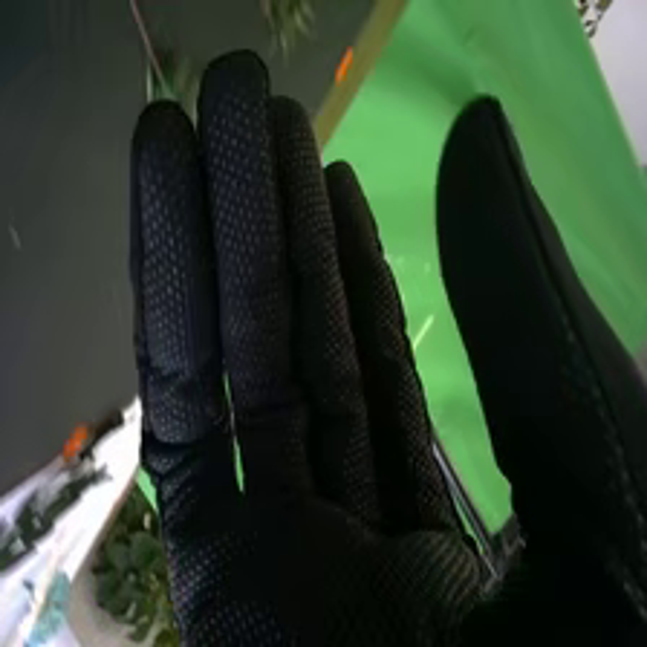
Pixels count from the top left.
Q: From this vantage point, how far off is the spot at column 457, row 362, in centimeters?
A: 125.0cm.
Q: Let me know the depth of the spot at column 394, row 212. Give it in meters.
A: Roughly 1.234m from the viewpoint.
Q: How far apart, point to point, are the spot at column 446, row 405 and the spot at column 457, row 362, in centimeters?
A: The distance is about 10.4cm.
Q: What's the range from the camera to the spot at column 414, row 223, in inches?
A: The camera is 49.0in from the spot at column 414, row 223.
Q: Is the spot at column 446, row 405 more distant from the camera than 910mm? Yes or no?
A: yes
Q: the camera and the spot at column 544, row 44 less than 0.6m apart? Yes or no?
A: no
